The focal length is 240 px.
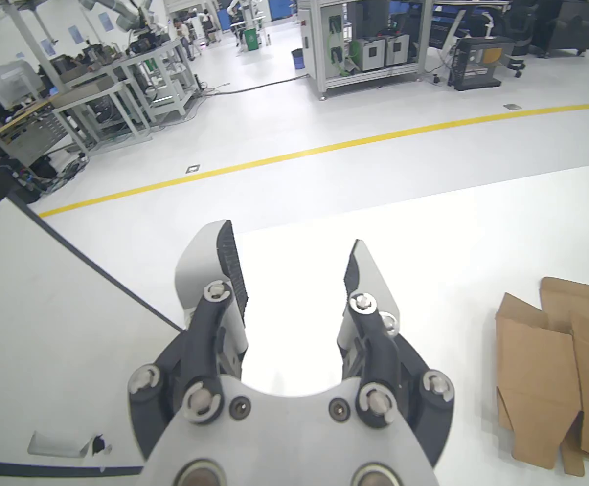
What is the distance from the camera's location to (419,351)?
28.8cm

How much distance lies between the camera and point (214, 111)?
10.949ft

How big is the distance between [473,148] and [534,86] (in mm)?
1644

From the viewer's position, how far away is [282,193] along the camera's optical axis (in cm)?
170.0

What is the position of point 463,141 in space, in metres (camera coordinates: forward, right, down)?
(1.729, 1.275, -0.770)

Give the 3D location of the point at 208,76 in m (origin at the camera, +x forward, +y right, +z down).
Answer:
(4.590, -1.748, -3.375)

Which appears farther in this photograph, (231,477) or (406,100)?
(406,100)

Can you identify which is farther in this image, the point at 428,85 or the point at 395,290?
the point at 428,85

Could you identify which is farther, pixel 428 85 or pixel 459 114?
pixel 428 85

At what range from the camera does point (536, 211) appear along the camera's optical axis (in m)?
0.395

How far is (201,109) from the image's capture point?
3.396 metres

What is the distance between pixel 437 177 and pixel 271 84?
332.3 cm

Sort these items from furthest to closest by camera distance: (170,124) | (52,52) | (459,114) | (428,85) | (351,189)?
(52,52) → (170,124) → (428,85) → (459,114) → (351,189)

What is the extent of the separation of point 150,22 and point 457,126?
347.8 centimetres

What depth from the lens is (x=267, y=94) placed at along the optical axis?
342.7cm

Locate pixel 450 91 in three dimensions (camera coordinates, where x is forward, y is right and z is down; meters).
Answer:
(2.441, 1.684, -1.637)

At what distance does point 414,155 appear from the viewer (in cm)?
171.4

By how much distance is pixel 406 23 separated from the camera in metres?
2.387

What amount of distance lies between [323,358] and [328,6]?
9.675ft

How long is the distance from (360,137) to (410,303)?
2.029 metres

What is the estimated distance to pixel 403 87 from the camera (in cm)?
273.7

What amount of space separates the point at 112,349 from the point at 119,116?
3.870 metres

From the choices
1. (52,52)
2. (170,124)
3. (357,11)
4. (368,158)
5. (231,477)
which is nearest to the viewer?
(231,477)
